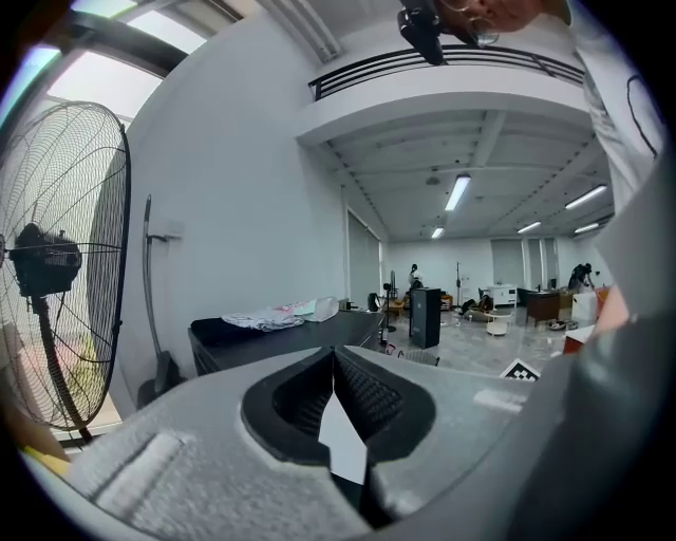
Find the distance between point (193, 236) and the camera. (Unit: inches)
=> Around 24.4in
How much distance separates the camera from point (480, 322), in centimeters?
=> Around 324.6cm
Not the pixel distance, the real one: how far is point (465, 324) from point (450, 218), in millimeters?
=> Around 2931mm
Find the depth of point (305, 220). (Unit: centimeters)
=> Around 147.9cm
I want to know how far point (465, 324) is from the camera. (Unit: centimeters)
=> Around 329.6cm
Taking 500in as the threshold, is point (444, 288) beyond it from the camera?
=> No
